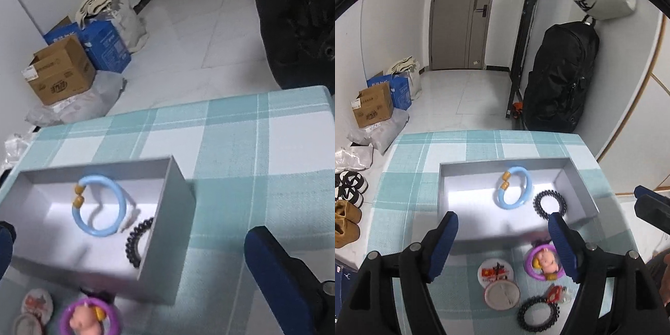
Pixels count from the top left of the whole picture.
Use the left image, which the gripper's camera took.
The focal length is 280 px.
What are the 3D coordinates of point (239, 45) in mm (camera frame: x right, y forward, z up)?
(361, 1238, 574)

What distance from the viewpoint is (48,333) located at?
0.669 ft

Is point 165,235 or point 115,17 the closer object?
point 165,235

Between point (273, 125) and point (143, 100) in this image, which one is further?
point (143, 100)

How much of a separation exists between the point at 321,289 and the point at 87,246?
0.23 meters

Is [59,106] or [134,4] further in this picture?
[134,4]

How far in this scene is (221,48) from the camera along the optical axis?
4.171 ft

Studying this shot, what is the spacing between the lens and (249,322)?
167mm

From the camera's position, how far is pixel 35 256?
0.27m

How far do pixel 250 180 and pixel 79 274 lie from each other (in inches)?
6.34

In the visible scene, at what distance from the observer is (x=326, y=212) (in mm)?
195

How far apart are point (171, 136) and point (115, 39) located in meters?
1.25

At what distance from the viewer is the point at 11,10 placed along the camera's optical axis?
1.06 metres

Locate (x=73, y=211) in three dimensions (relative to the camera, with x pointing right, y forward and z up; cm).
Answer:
(-8.8, 25.4, -4.2)

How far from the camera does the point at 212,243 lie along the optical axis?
219mm

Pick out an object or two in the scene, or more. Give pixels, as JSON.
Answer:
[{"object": "purple toy ring", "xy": [91, 326]}]

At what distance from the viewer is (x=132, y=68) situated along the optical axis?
4.761 ft

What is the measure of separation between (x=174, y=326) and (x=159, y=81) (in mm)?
1195
